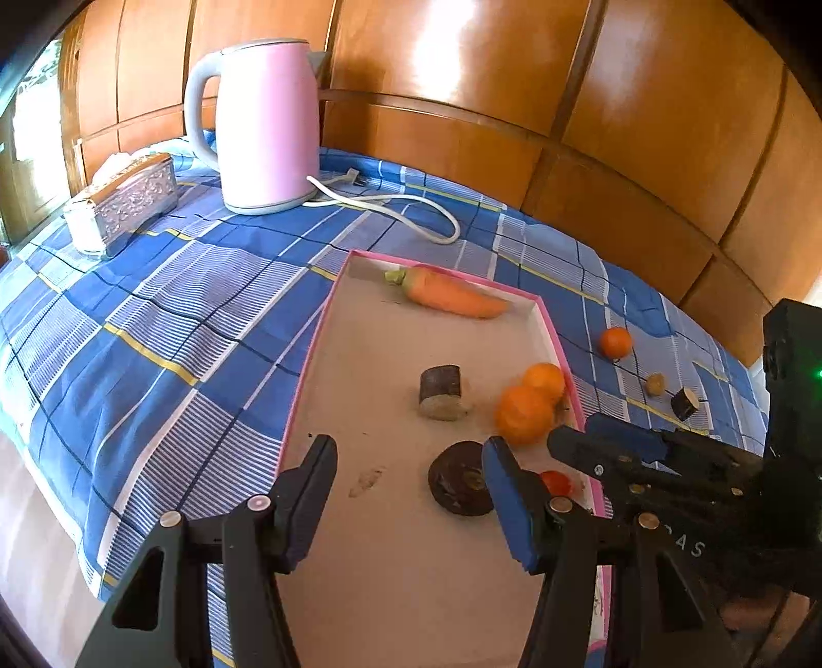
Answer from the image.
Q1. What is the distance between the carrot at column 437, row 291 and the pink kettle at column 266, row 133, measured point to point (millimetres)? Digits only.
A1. 289

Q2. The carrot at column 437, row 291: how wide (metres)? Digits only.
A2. 0.031

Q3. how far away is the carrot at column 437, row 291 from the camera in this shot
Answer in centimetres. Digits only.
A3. 26.2

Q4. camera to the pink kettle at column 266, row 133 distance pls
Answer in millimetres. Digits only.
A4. 279

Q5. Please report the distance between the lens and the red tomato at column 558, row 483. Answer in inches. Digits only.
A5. 6.7

